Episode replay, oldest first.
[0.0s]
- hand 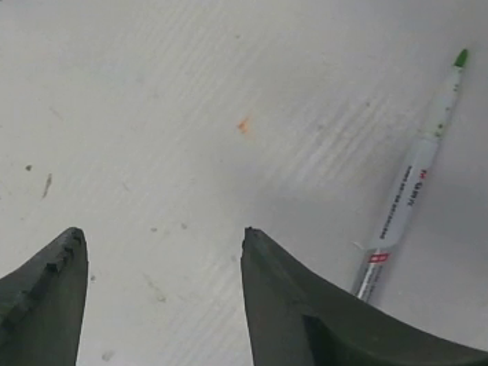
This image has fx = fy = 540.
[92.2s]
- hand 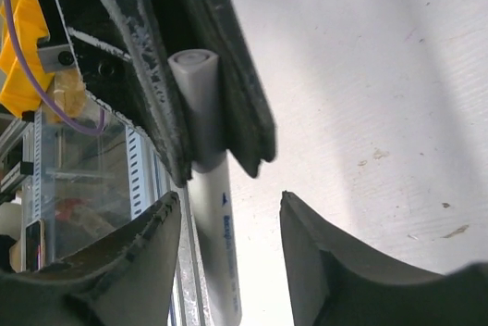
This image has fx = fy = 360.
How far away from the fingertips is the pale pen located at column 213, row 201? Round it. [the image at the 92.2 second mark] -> Roughly 0.05 metres.
